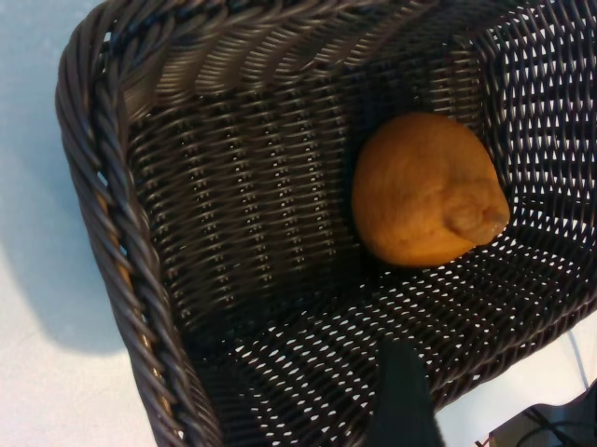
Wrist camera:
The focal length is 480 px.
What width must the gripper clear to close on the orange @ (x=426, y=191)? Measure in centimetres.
Maybe 5.4 cm.
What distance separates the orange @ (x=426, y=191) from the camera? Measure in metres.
0.166 m from the camera.
